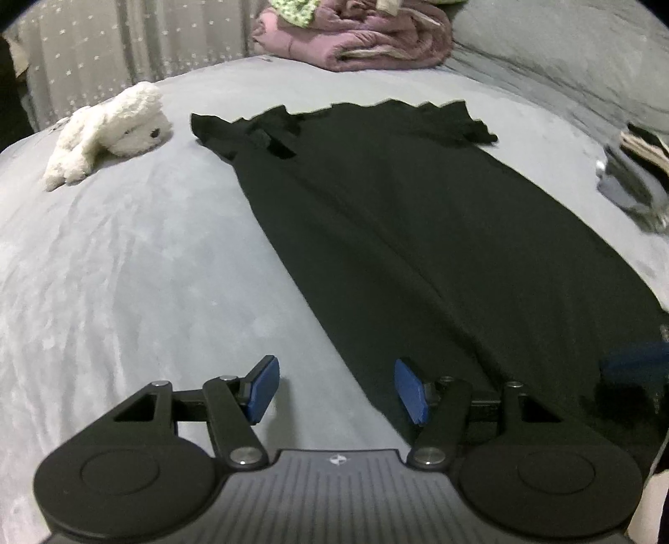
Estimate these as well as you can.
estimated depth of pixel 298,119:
45 centimeters
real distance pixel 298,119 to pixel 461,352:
44 centimeters
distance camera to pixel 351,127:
42 centimeters
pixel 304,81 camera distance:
67 centimeters
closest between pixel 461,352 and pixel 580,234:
Pixel 461,352
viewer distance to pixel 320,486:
5 centimeters
